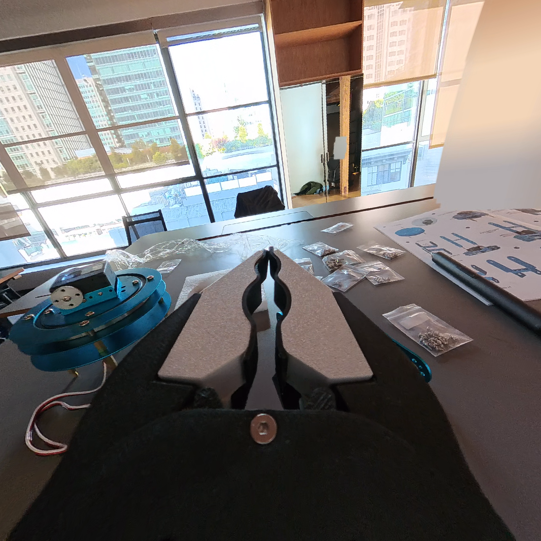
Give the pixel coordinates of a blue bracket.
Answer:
(415, 363)

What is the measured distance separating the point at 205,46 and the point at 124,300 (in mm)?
3785

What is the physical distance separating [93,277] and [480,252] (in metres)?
0.46

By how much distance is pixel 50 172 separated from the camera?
123.57 inches

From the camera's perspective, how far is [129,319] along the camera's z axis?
191 mm

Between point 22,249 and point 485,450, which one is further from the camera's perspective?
point 22,249

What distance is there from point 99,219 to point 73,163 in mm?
783

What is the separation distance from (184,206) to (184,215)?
5.85 inches

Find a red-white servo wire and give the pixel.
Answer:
(30, 429)

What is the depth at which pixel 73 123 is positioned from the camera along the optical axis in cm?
293.7

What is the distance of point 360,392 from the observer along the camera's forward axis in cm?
6.1

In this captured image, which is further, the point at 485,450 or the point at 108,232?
the point at 108,232

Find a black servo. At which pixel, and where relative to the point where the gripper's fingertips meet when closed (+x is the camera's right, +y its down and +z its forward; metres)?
(84, 281), offset (-0.156, 0.023, 0.038)

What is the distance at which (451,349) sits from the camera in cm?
19.3

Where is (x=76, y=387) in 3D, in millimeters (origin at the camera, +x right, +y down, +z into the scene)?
(-187, 112, 219)

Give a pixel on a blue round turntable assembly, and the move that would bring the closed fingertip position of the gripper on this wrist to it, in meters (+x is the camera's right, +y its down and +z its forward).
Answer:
(88, 316), offset (-0.148, 0.052, 0.032)

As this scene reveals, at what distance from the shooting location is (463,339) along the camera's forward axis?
199mm

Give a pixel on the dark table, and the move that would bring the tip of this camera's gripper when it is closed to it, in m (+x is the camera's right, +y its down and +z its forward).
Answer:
[485, 394], offset (0.150, 0.101, 0.005)

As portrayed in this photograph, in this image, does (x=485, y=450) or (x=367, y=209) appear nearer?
(x=485, y=450)

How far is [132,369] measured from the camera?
0.07 m

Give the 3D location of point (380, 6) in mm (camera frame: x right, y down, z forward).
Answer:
(1263, -3030, 2606)

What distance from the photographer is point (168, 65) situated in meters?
2.77
